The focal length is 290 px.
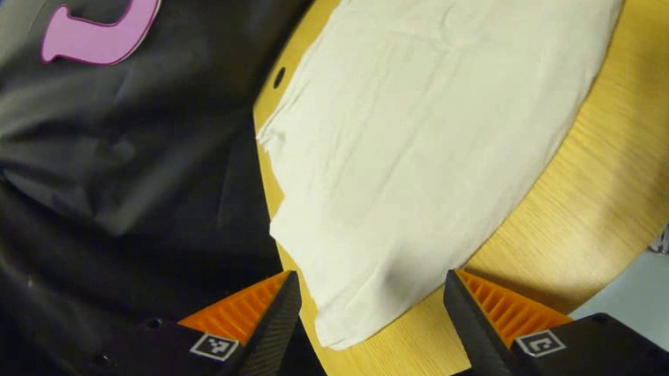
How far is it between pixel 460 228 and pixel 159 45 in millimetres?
589

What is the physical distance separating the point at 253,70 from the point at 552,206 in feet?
1.98

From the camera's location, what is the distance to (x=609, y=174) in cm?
7.9

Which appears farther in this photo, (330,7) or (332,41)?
(330,7)

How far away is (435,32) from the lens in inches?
6.76

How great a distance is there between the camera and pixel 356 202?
21.8 cm

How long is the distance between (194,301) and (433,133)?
1.905 feet

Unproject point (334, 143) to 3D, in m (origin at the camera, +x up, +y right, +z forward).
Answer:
(0.047, -0.001, 0.259)

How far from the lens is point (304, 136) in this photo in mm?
312

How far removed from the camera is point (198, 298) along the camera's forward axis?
1.665 ft

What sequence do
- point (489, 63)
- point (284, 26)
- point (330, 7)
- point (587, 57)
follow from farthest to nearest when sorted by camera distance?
point (284, 26)
point (330, 7)
point (489, 63)
point (587, 57)

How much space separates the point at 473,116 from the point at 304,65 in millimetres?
297

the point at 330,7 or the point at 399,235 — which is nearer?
the point at 399,235

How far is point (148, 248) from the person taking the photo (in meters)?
0.57

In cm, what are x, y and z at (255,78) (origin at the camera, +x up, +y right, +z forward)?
(26.7, -18.1, 56.1)

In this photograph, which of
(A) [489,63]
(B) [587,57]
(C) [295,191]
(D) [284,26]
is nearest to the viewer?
(B) [587,57]

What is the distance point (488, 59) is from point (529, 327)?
0.531 ft

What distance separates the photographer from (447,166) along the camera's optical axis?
15.5cm

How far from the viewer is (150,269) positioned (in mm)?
525

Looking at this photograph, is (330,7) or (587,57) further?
(330,7)

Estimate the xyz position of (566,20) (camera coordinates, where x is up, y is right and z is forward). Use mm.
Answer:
(101, 123, 86)

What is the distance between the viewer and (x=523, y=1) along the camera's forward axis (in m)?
0.11

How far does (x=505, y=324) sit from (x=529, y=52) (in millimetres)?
154
